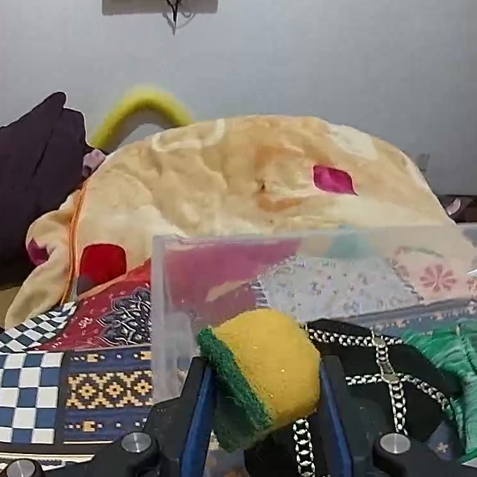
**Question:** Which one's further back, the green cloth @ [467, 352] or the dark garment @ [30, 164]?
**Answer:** The dark garment.

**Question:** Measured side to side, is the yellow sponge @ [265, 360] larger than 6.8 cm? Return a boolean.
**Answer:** False

